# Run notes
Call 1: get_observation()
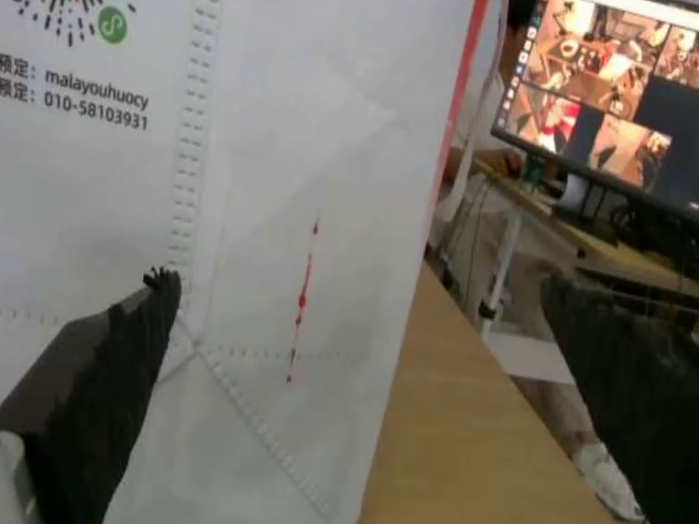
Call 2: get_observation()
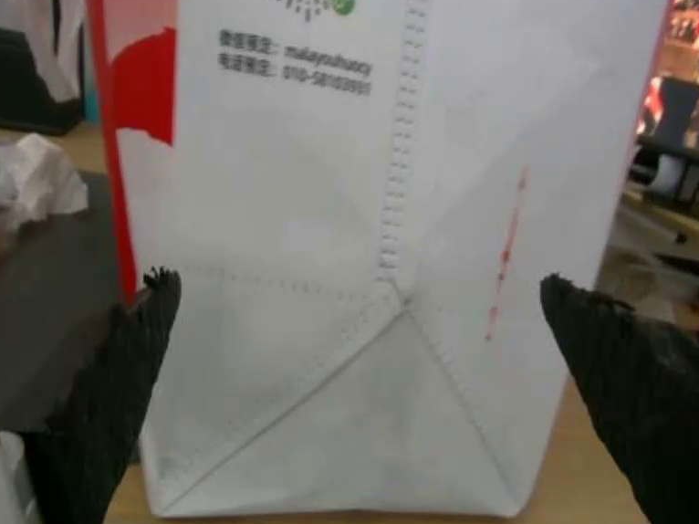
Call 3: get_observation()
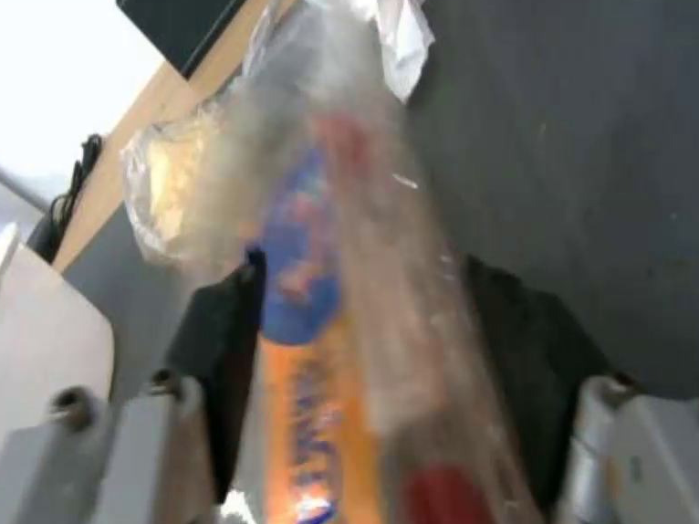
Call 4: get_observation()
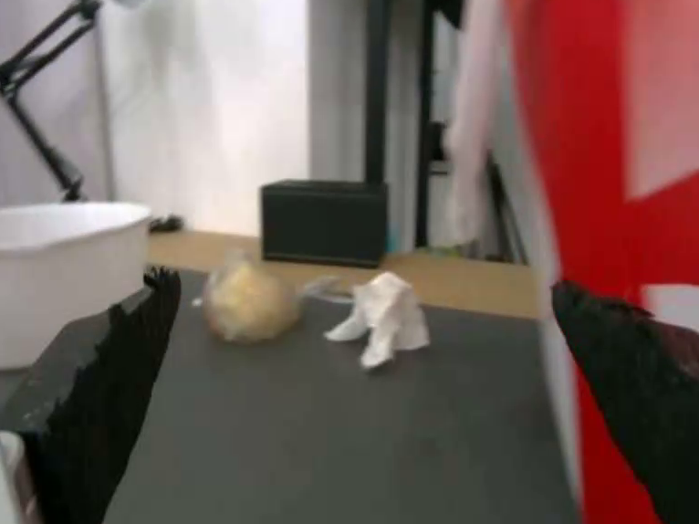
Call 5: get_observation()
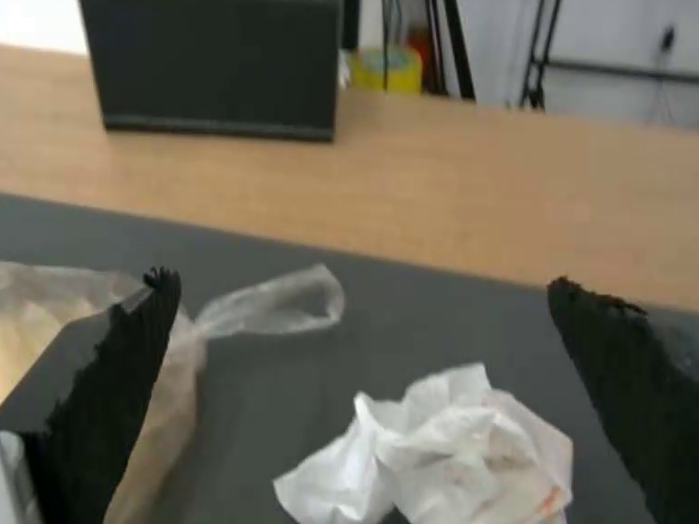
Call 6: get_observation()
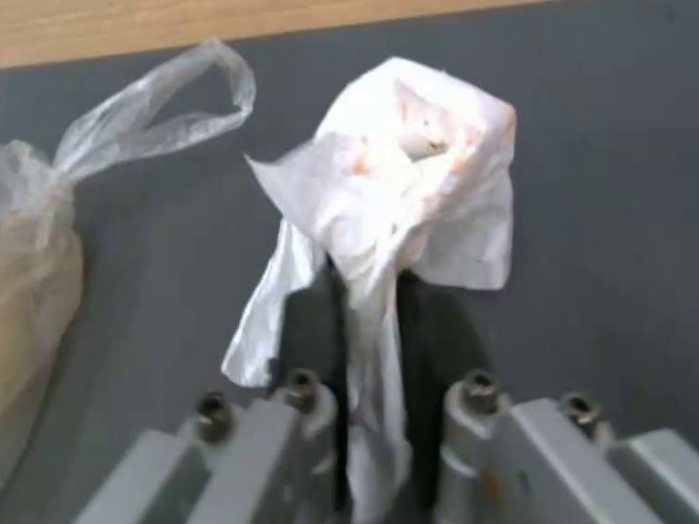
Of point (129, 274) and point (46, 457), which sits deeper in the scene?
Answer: Point (129, 274).
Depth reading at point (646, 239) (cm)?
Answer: Roughly 15.3 centimeters.
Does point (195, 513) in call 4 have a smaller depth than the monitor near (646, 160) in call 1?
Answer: Yes.
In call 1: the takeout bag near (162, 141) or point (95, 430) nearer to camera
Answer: Point (95, 430).
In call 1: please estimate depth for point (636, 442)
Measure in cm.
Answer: Roughly 9.6 centimeters.
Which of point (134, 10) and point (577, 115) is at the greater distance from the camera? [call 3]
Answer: Point (134, 10).
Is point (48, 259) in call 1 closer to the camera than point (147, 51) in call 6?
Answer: Yes.
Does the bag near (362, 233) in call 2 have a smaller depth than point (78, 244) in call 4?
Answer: Yes.
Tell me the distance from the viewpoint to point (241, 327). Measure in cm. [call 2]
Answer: Roughly 19.0 centimeters.
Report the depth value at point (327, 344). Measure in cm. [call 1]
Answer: Roughly 20.3 centimeters.
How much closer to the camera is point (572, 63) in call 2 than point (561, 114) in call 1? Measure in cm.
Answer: 105.0 centimeters.
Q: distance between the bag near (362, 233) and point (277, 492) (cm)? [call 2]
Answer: Roughly 10.0 centimeters.
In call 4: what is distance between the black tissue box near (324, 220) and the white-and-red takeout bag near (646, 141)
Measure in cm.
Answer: Roughly 58.3 centimeters.
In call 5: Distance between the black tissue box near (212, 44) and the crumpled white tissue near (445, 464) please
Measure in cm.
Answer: Roughly 29.4 centimeters.
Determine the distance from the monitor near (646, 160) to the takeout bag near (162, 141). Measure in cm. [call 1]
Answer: Roughly 127.6 centimeters.
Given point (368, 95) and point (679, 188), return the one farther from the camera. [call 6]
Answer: Point (679, 188).
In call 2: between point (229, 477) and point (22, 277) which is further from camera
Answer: Point (22, 277).
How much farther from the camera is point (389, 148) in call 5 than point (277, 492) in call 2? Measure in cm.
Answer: 18.7 centimeters.
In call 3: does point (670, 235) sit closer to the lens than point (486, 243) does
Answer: Yes.
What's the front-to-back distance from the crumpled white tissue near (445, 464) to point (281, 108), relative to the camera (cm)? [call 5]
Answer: Roughly 21.8 centimeters.
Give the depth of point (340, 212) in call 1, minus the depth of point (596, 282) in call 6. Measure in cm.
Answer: 4.6 centimeters.
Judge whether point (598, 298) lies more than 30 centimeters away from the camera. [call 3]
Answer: No.
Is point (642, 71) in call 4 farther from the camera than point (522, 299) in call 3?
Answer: Yes.
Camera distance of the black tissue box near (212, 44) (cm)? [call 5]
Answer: Roughly 33.8 centimeters.
